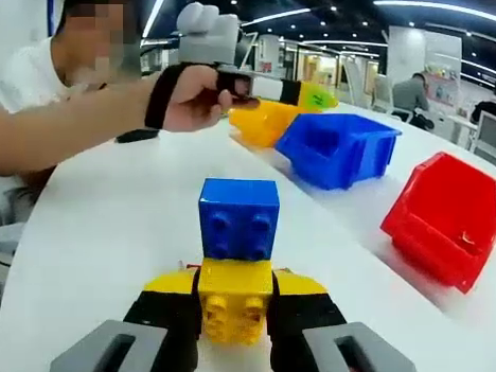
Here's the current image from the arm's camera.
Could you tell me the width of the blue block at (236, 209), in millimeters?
31 millimetres

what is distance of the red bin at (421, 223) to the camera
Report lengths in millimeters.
140 millimetres

